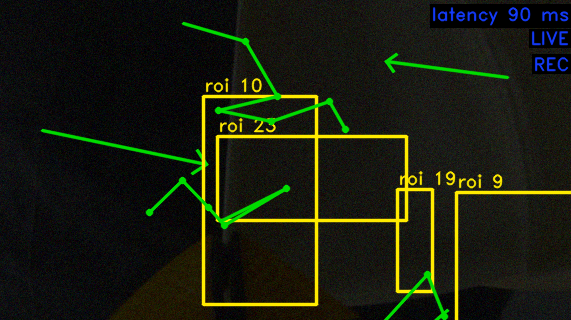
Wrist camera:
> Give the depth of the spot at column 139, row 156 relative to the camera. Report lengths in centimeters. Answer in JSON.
{"answer_cm": 49.4}
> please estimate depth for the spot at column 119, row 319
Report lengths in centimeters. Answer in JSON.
{"answer_cm": 8.4}
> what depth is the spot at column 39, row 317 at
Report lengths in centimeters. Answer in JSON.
{"answer_cm": 45.1}
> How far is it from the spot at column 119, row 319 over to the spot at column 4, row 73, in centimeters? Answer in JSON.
{"answer_cm": 62.3}
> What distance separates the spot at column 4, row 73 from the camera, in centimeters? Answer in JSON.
{"answer_cm": 43.7}
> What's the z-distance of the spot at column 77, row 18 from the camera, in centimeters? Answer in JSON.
{"answer_cm": 46.9}
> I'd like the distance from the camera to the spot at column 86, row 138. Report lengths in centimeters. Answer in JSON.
{"answer_cm": 47.7}
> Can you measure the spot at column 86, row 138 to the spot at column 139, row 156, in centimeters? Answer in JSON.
{"answer_cm": 9.8}
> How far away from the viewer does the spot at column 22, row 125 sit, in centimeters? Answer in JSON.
{"answer_cm": 45.1}
